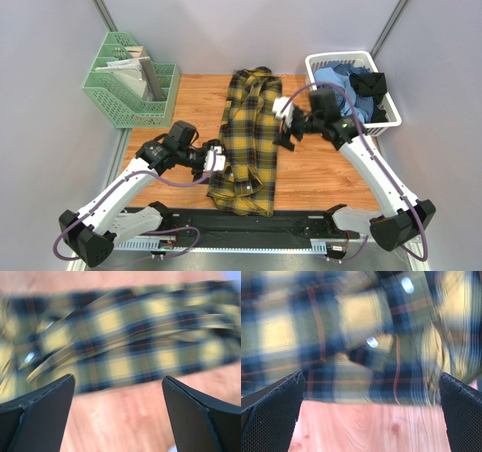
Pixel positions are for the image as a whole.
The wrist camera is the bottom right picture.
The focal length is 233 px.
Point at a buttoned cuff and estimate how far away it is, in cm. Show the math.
Pixel: (407, 286)
Opposite edges: (397, 274), (412, 330)
Apparent size = sqrt((412 - 397)^2 + (330 - 274)^2) = 58 px
Real size: about 7.9 cm
Distance from the camera = focal length * real size / apparent size = 233 * 7.9 / 58 = 31.7 cm
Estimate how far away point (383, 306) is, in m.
0.331
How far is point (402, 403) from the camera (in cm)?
32.2
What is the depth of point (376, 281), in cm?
32.7
